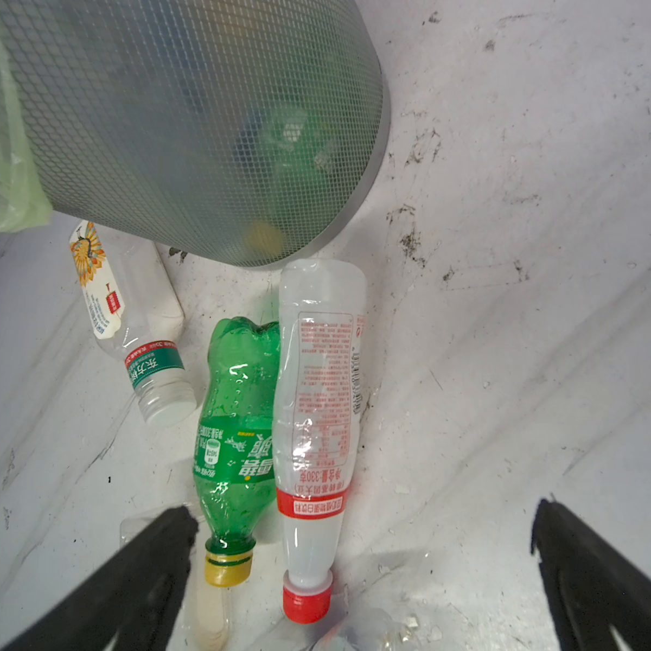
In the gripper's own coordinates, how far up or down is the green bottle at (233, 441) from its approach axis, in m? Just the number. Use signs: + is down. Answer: 0.083
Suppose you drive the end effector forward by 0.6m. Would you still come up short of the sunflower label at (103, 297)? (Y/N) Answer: N
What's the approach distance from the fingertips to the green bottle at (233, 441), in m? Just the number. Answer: 0.113
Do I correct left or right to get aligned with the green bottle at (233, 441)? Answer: left
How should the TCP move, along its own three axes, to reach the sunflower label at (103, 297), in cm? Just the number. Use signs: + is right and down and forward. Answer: -22.4, 3.8, 22.5
